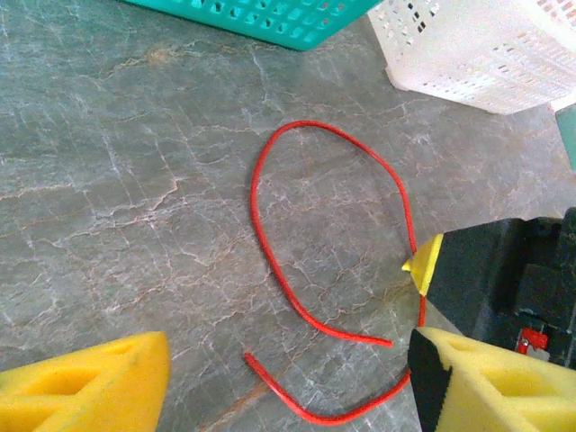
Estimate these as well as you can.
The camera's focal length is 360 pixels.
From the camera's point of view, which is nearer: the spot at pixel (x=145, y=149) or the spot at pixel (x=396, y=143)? the spot at pixel (x=145, y=149)
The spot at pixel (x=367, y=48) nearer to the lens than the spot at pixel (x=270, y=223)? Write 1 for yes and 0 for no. 0
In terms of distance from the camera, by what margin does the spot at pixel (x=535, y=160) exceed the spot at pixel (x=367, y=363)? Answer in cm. approx. 22.5 centimeters
